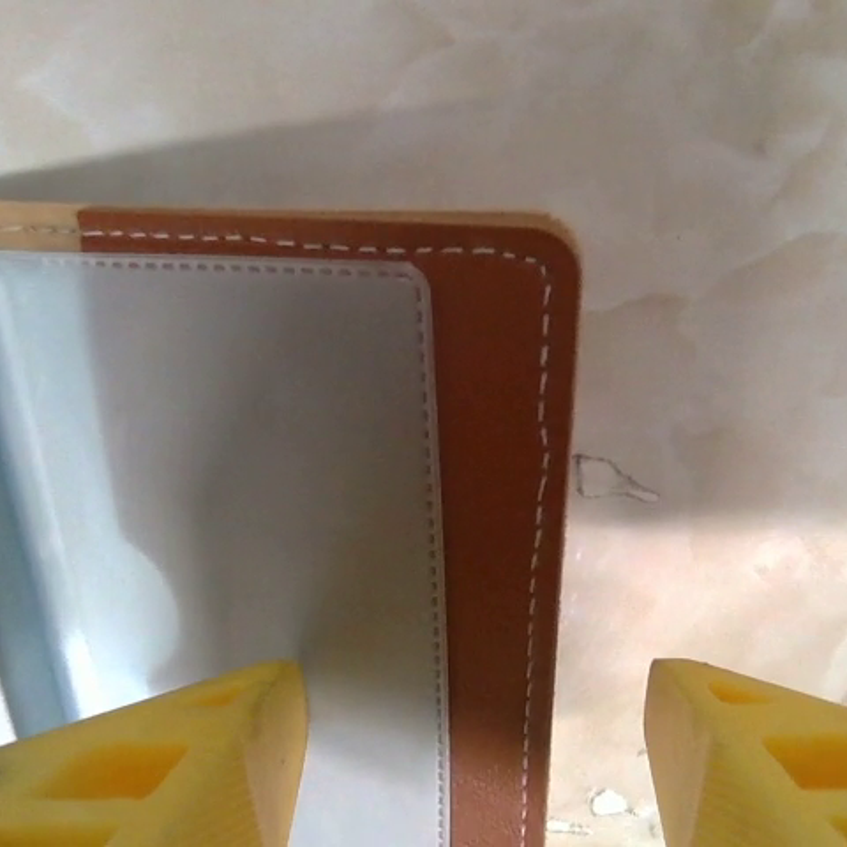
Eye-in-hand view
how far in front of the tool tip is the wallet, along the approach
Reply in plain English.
Counting only the direction the gripper points, the wallet is ahead of the jaw tips by 1.5 centimetres.
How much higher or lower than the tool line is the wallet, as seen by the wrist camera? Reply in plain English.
In the end effector's frame, the wallet's up/down displacement from the approach line is 3.1 centimetres up.
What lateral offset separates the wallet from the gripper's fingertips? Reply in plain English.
The lateral shift required before the jaws line up with the wallet is 3.5 centimetres to the left.
